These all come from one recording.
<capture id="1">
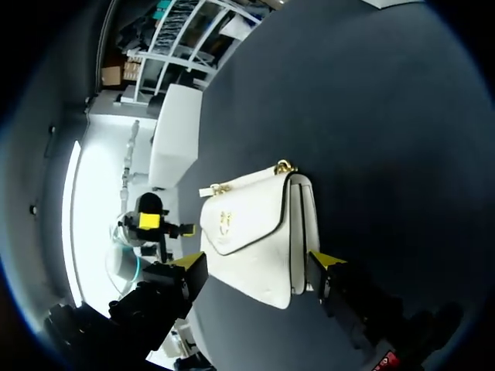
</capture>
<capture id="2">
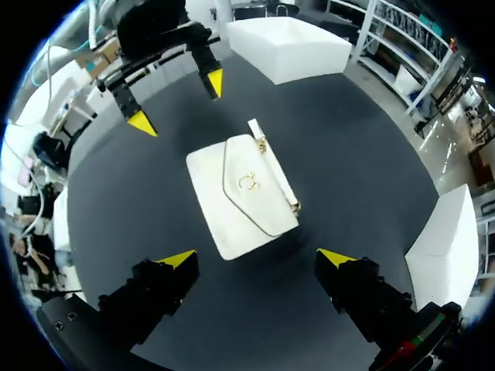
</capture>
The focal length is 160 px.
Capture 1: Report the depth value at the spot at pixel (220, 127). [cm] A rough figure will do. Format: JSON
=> {"result_cm": 38}
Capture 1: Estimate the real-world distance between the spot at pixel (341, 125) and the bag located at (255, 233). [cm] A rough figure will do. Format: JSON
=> {"result_cm": 15}
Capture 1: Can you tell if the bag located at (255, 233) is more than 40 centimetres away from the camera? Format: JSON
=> {"result": false}
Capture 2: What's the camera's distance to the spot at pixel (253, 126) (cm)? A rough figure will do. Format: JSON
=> {"result_cm": 31}
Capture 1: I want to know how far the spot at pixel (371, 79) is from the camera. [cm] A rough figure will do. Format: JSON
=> {"result_cm": 11}
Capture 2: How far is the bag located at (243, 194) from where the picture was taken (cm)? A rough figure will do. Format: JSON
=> {"result_cm": 26}
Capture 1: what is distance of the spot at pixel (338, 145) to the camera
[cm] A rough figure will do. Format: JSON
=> {"result_cm": 15}
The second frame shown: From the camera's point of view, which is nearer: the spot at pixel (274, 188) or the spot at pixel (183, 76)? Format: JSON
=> {"result": "spot at pixel (274, 188)"}
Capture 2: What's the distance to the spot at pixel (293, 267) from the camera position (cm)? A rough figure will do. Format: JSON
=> {"result_cm": 27}
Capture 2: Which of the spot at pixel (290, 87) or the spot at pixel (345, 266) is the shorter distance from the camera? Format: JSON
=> {"result": "spot at pixel (345, 266)"}
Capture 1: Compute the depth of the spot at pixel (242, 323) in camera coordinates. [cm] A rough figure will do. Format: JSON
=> {"result_cm": 26}
